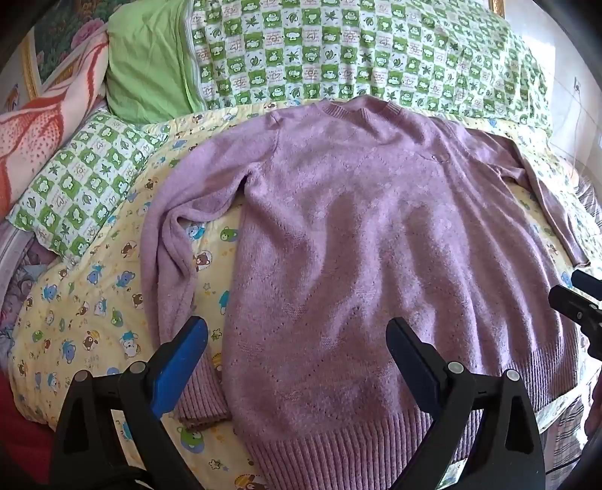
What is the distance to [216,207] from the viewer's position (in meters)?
0.290

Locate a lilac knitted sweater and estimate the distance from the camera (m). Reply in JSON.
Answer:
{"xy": [358, 234], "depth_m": 0.265}

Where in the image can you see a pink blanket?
[41, 124]

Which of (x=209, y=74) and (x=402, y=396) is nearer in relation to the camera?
(x=402, y=396)

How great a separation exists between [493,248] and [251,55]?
550 millimetres

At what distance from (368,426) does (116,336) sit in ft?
0.900

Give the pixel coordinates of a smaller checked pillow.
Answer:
[75, 189]

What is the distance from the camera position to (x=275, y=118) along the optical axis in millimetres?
409

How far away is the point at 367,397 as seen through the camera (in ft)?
0.521

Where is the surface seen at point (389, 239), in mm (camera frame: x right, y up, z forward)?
(111, 15, 263)

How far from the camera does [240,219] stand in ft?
0.932

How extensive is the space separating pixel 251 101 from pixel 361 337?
0.509 metres

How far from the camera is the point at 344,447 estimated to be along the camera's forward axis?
13.4 cm

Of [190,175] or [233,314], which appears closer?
[233,314]

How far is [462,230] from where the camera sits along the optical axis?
282mm

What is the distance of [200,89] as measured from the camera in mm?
404

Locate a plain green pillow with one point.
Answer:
(147,64)

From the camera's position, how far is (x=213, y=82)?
39.1 centimetres

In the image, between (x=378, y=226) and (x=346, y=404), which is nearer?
(x=346, y=404)

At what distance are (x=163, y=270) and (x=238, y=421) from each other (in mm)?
169

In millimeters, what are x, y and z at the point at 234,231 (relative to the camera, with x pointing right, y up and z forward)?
(-77, 25, 279)
